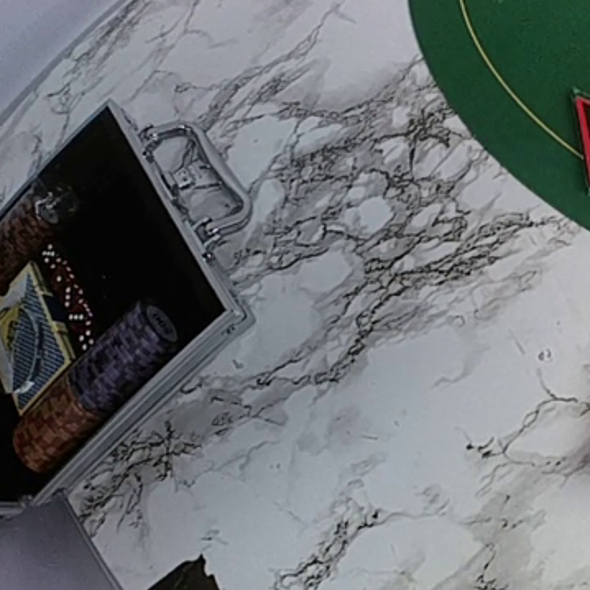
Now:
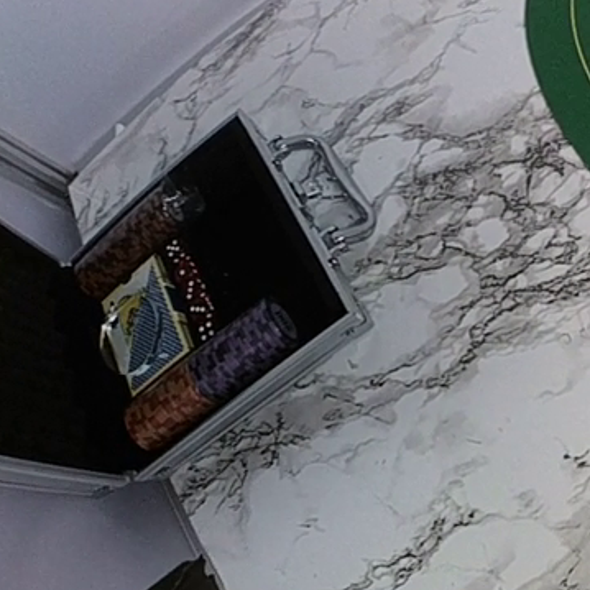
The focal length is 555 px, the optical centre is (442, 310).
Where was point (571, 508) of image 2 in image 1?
[479, 501]
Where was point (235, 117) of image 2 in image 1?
[105, 108]
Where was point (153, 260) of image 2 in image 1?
[29, 268]
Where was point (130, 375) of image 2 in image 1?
[16, 393]
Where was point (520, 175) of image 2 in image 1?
[402, 149]
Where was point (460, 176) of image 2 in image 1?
[340, 154]
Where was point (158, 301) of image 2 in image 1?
[37, 312]
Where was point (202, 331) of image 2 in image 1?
[83, 340]
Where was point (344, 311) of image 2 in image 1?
[221, 308]
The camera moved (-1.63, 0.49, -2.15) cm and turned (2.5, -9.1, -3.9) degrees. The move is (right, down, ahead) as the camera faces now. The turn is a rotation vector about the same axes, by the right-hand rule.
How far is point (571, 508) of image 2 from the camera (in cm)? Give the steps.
Same point in image 1: (479, 501)
Lens distortion: too large to triangulate
Estimated depth ≈ 30.0 cm
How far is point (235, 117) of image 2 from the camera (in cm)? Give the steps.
Same point in image 1: (105, 108)
Lens distortion: too large to triangulate
Estimated depth ≈ 39.0 cm
